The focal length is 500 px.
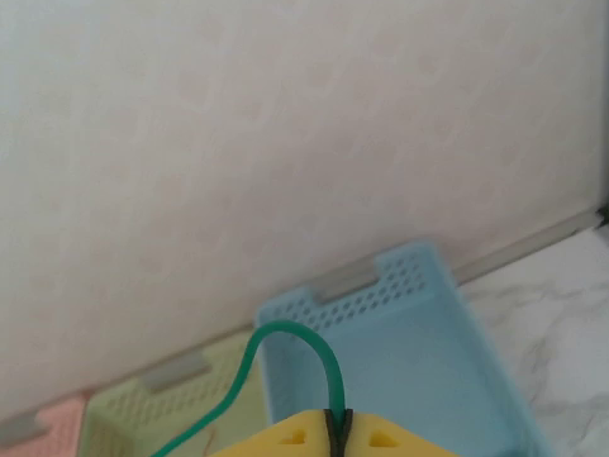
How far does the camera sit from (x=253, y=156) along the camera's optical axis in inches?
17.95

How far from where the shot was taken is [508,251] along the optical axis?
586 mm

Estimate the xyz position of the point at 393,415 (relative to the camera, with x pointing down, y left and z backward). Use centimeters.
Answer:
(18.9, -8.9, -49.1)

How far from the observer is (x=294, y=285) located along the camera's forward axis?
0.57 metres

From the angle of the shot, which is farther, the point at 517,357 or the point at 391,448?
the point at 517,357

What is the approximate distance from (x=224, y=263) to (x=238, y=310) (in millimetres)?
76

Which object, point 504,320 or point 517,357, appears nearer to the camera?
point 517,357

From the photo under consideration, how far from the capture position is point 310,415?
3.40 inches

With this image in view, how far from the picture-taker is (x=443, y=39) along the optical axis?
430mm

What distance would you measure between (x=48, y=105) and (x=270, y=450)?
1.265 feet

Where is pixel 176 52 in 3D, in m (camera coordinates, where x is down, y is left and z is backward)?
(-0.132, 0.096, -0.387)

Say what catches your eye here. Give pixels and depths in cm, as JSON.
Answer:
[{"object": "blue basket", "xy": [434, 367], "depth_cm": 51.1}]

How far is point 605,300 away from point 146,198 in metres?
0.47

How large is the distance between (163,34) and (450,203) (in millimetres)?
333

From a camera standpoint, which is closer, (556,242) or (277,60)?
(277,60)

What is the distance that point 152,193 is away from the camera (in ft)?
1.49

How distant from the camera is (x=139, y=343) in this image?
1.870ft

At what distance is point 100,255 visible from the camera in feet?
1.58
